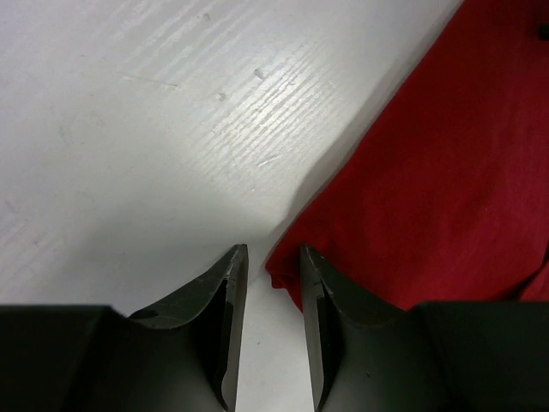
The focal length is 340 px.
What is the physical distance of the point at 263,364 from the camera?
0.178 metres

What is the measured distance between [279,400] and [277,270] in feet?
0.300

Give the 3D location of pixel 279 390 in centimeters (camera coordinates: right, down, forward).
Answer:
(0.4, 10.4, 18.9)

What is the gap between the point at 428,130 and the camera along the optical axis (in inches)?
6.34

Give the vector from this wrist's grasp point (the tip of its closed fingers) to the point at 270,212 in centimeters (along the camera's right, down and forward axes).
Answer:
(0.0, -1.7, 0.1)

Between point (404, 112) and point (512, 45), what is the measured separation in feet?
0.218

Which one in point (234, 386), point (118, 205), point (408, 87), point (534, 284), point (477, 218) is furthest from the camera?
point (534, 284)

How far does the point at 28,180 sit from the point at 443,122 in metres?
0.174

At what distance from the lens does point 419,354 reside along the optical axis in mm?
30

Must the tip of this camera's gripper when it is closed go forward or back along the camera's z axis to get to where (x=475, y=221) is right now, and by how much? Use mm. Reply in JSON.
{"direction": "forward", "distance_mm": 30}

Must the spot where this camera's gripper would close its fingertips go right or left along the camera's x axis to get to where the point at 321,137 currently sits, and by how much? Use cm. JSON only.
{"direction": "right", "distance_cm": 2.2}

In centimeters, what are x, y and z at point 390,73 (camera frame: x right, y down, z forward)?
(5.5, -6.0, 15.4)

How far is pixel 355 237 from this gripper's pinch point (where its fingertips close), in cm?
4.2

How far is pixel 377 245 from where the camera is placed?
0.540 ft

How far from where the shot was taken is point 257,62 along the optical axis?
12.7cm

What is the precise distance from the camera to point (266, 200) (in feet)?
0.483

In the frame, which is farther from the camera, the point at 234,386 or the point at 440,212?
the point at 440,212

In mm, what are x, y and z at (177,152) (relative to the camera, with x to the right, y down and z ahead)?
(-35, -19, 126)

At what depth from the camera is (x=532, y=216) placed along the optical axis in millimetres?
198

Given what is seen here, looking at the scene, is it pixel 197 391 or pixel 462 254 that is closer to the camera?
pixel 197 391

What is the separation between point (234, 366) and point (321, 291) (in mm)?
39

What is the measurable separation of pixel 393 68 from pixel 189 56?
9.2 centimetres

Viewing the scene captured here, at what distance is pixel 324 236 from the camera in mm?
157

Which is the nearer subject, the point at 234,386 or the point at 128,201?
the point at 234,386

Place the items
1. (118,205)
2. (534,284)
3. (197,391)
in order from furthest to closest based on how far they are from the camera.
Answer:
(534,284) > (118,205) > (197,391)

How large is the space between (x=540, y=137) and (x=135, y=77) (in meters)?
0.215

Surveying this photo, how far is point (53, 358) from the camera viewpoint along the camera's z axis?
0.031 meters
